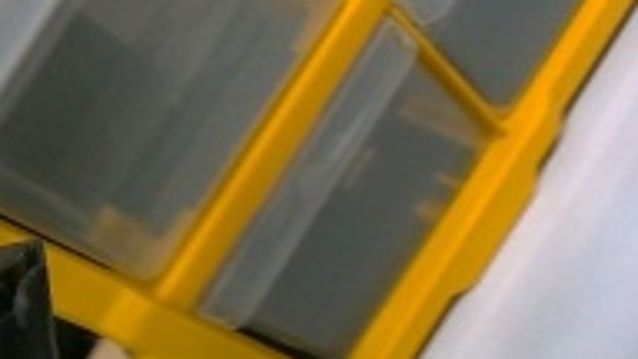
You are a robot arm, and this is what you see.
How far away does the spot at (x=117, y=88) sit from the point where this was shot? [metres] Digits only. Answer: 0.205
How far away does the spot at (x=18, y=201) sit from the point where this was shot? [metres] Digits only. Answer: 0.198
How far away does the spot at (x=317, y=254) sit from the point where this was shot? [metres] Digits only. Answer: 0.263
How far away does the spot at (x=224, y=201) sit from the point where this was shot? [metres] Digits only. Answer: 0.230
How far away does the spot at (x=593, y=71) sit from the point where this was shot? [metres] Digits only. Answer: 0.309
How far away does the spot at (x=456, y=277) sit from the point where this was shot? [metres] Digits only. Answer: 0.288
